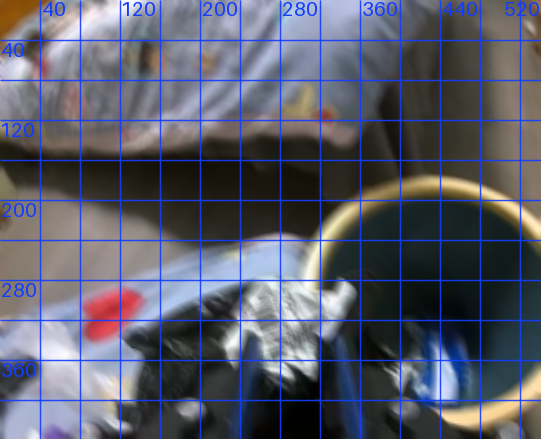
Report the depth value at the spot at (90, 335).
36.0 centimetres
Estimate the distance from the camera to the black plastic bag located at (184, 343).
16.4 centimetres
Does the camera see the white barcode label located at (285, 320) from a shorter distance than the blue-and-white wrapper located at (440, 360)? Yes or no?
yes
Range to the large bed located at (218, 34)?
46.0 centimetres
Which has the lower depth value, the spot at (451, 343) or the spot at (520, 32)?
the spot at (451, 343)
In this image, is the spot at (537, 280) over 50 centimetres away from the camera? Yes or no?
no
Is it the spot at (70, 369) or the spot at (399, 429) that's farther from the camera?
the spot at (70, 369)
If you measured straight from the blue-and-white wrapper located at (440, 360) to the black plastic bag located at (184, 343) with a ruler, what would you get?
40.1 centimetres
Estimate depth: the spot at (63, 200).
110.4 centimetres
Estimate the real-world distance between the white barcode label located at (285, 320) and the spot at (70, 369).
19.6 centimetres
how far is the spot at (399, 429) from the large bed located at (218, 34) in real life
52.3 centimetres
